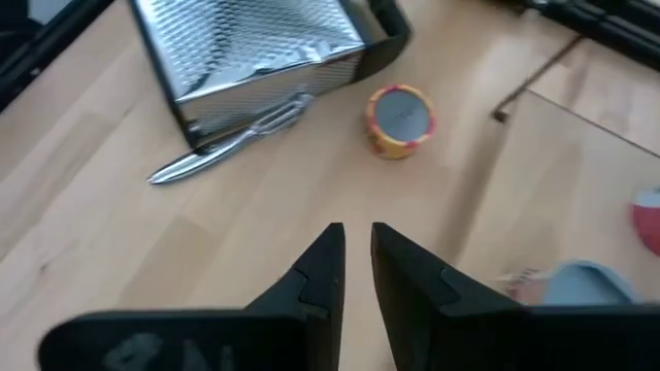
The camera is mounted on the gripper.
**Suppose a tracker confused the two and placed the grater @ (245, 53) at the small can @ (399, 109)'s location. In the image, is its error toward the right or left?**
Right.

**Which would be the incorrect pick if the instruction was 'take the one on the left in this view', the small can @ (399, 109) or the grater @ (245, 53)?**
The small can.

